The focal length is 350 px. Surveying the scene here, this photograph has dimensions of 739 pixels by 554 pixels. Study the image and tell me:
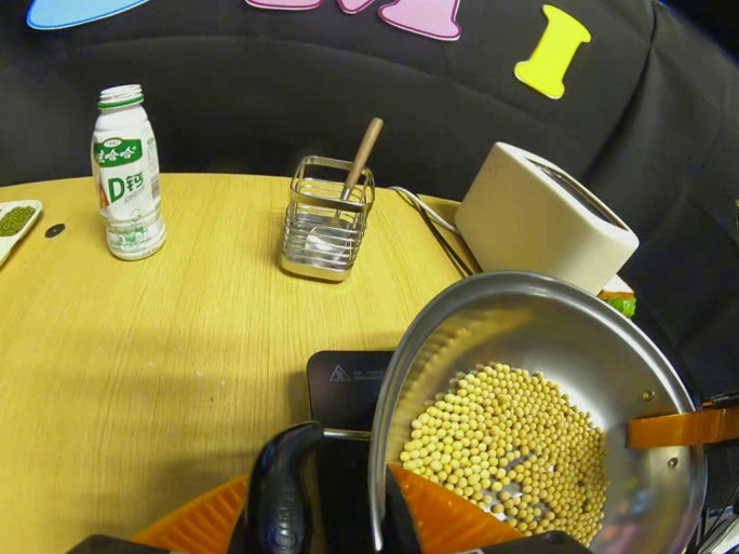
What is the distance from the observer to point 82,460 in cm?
13.7

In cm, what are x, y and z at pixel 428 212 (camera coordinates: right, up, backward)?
(9.1, 11.3, -51.4)

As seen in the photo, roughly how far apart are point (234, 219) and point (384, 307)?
21.6 cm

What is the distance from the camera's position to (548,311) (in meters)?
0.238

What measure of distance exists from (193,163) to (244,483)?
582mm

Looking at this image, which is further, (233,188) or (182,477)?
(233,188)

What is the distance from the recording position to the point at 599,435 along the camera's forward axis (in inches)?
8.56

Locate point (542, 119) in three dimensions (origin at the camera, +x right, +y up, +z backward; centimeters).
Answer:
(39.1, 40.3, -61.9)

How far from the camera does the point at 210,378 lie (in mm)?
225

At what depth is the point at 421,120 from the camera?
1.898ft

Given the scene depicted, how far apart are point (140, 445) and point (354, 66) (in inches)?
24.69

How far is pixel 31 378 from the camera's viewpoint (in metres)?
0.162

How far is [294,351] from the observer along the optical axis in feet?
0.872

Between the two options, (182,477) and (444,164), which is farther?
(444,164)

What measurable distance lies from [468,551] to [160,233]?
0.373 m

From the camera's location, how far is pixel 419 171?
658 mm

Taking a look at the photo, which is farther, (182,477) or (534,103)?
(534,103)

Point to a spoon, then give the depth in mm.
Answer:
[357, 165], 341 mm
